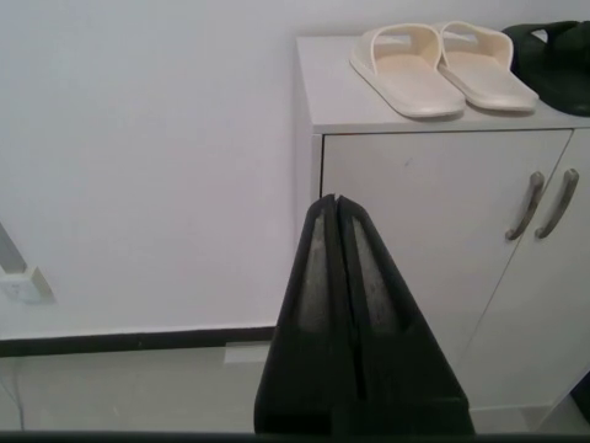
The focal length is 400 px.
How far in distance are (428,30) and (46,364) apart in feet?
3.75

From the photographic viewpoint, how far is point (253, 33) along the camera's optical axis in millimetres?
606

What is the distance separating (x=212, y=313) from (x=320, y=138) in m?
0.73

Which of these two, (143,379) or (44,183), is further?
(143,379)

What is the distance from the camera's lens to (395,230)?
472 mm

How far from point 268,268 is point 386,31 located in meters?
0.60

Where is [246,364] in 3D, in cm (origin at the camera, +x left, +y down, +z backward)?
(12.8, 37.8, -105.0)

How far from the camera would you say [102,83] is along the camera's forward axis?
63.2cm

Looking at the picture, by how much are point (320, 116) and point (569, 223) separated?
1.163ft

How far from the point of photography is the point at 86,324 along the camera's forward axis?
3.275ft

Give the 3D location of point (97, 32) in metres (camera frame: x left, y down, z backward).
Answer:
(0.288, -0.275, -0.588)

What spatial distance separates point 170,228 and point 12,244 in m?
0.32

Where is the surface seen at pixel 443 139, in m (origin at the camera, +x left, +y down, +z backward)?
(-0.149, -0.082, -0.398)

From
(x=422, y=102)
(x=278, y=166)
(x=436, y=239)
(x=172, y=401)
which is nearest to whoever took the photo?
(x=422, y=102)

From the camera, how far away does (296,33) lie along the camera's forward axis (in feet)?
2.00

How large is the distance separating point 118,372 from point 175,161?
0.62 m

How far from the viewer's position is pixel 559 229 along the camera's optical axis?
0.50 metres

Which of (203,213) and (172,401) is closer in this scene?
(203,213)

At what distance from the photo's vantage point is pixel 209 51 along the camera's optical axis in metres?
0.61

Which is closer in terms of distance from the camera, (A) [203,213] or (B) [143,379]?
(A) [203,213]

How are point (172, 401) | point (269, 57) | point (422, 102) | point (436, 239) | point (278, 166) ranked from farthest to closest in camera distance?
point (172, 401)
point (278, 166)
point (269, 57)
point (436, 239)
point (422, 102)

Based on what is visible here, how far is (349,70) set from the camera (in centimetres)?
47.9

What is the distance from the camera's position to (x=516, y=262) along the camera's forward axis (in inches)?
20.94
